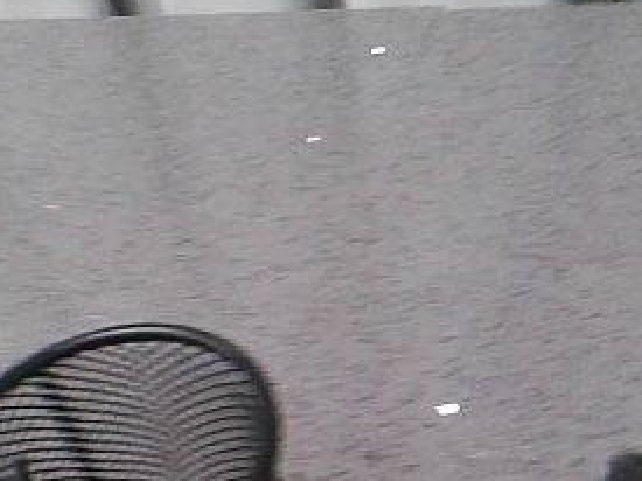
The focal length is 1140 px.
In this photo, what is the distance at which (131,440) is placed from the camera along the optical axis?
1.097 feet

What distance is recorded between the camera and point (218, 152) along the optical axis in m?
0.570

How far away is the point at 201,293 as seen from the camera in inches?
18.98

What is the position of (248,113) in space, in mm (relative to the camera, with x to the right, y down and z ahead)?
(-38, -66, 595)

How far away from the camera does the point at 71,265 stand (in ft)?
1.698

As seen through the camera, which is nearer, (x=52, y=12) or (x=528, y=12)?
(x=528, y=12)

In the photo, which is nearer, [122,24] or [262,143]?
[262,143]

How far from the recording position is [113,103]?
63.1cm

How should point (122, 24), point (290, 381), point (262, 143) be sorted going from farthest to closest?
point (122, 24), point (262, 143), point (290, 381)

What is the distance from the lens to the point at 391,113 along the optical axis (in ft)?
1.864

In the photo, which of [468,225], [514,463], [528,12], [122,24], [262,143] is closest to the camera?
[514,463]

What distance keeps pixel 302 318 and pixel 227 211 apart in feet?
0.299

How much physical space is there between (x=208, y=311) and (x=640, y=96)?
22.7 centimetres

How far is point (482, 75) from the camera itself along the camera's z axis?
579 mm

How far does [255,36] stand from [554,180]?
23.7 centimetres

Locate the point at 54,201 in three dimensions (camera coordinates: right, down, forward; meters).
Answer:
(-0.131, -0.019, 0.562)

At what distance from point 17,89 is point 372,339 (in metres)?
0.326

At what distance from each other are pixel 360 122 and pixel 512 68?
0.083 meters

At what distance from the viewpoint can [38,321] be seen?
1.603 feet

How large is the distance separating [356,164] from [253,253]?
0.074 m

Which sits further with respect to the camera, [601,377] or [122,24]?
[122,24]

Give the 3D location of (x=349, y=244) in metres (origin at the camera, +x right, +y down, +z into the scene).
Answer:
(0.012, 0.002, 0.490)

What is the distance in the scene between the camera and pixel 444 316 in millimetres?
442
